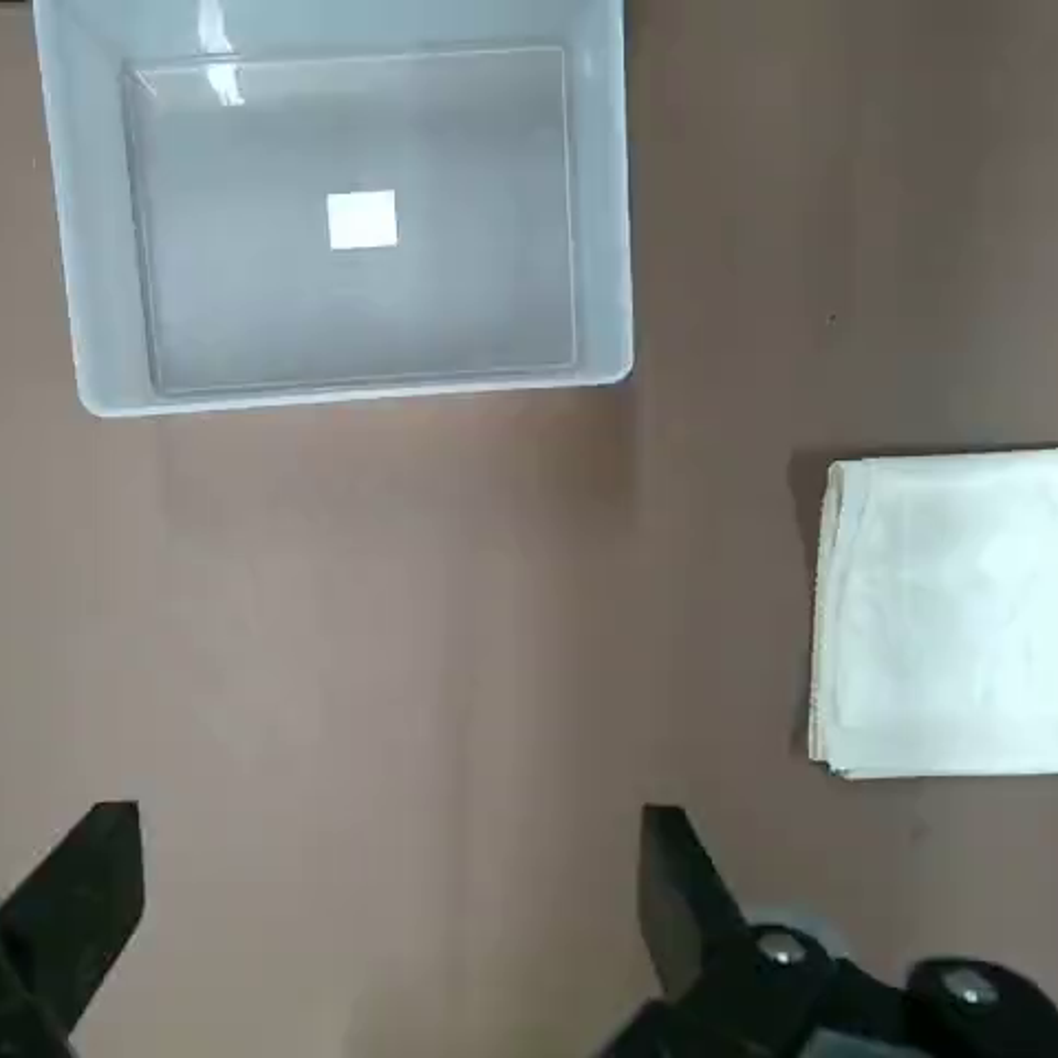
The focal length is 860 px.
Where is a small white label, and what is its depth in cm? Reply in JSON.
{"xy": [362, 217], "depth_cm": 57.8}
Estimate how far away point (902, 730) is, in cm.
62.4
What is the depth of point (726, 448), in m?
0.602
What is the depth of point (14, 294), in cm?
57.9
